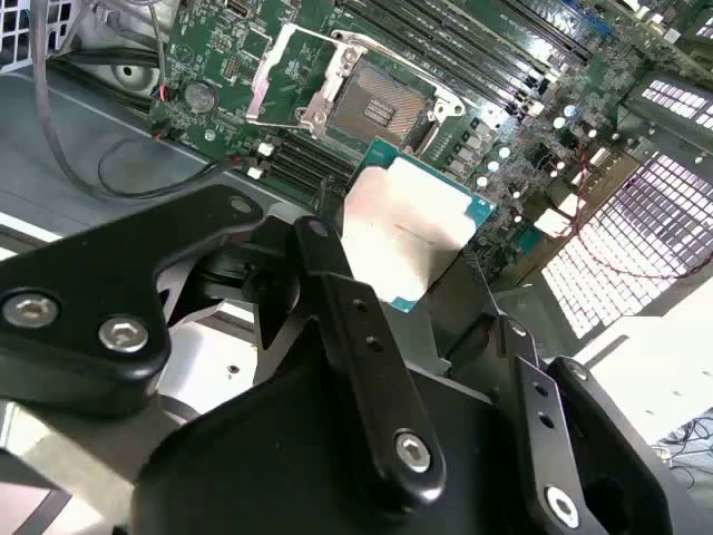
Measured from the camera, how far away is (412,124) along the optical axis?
1.018 ft

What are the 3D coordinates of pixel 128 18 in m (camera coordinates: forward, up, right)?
(0.293, 0.166, -0.152)

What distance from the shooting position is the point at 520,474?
2.86 inches

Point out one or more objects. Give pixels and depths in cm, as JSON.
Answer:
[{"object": "cover", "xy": [264, 84], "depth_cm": 24.9}, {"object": "cpu", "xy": [407, 229], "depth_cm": 15.9}]

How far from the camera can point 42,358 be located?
57mm

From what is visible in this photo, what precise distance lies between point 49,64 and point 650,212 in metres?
0.41

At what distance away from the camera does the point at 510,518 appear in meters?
0.07

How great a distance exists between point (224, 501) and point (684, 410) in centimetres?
63.7

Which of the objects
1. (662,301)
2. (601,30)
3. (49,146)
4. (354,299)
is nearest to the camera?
(354,299)

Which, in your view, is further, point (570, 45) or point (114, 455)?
point (570, 45)

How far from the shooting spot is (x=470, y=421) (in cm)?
8.5

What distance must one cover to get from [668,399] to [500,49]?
463 mm

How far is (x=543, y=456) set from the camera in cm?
7.6

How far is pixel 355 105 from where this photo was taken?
0.30 metres

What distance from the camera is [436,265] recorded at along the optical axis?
0.16m

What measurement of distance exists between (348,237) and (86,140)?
0.706 ft

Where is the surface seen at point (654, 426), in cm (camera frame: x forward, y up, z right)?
(54.0, -20.0, 37.0)

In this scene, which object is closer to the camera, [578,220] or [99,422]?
[99,422]
